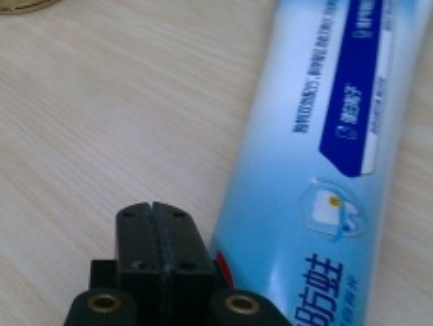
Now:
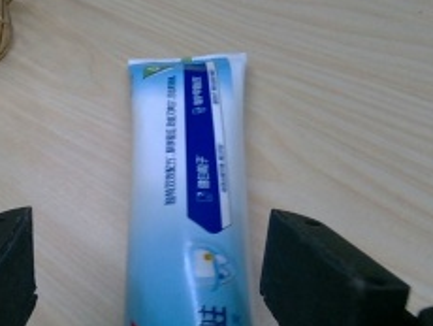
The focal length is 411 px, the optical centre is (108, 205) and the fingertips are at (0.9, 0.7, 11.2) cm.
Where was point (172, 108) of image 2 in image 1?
[327, 27]
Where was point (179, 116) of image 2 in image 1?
[334, 37]
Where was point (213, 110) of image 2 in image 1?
[382, 36]
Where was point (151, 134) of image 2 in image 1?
[292, 53]
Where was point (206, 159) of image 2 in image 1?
[359, 90]
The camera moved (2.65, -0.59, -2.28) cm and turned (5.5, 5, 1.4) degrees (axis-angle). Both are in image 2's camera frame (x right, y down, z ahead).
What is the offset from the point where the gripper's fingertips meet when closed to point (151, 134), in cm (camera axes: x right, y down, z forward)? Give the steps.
In image 1: (292, 53)
Lens distortion: small
Corrected for the turn = (292, 53) rotated by (-5.5, -5, -1.4) degrees = (243, 97)
Parallax in x = 243 - 151 = 92 px
Pixels from centre = 243 - 108 = 135 px
Depth = (focal length * move right - pixels from centre * move ahead) / parallax = (411 * 2.65 - 135 * (-2.28)) / 92 = (1089.15 - (-307.8)) / 92 = 1396.95 / 92 = 15.2 cm
Right of the camera = (x - centre x) * depth / focal length = (151 - 108) * 15.2 / 411 = 1.6 cm
Down from the camera = (y - centre y) * depth / focal length = (134 - 205) * 15.2 / 411 = -2.6 cm
Offset = (right, down, depth) - fingertips = (1.6, -2.6, 15.2) - (0.9, 0.7, 11.2) = (0.7, -3.3, 4.0) cm
Between the fingers? no
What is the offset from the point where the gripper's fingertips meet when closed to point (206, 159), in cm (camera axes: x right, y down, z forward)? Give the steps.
In image 1: (359, 90)
Lens distortion: small
Corrected for the turn = (359, 90) rotated by (-5.5, -5, -1.4) degrees = (305, 131)
Parallax in x = 305 - 206 = 99 px
Pixels from centre = 305 - 108 = 197 px
Depth = (focal length * move right - pixels from centre * move ahead) / parallax = (411 * 2.65 - 197 * (-2.28)) / 99 = (1089.15 - (-449.16)) / 99 = 1538.31 / 99 = 15.5 cm
Right of the camera = (x - centre x) * depth / focal length = (206 - 108) * 15.5 / 411 = 3.7 cm
Down from the camera = (y - centre y) * depth / focal length = (159 - 205) * 15.5 / 411 = -1.7 cm
Offset = (right, down, depth) - fingertips = (3.7, -1.7, 15.5) - (0.9, 0.7, 11.2) = (2.8, -2.4, 4.3) cm
Between the fingers? no
